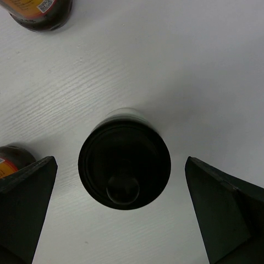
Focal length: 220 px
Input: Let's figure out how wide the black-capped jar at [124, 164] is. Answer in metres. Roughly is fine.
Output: My estimate is 0.06 metres.
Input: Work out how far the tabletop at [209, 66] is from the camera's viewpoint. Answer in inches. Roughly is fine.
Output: Somewhere near 9 inches.
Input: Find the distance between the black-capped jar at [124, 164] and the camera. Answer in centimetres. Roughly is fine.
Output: 12 centimetres, roughly.
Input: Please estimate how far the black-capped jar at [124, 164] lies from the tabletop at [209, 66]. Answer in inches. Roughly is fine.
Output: Close to 7 inches.
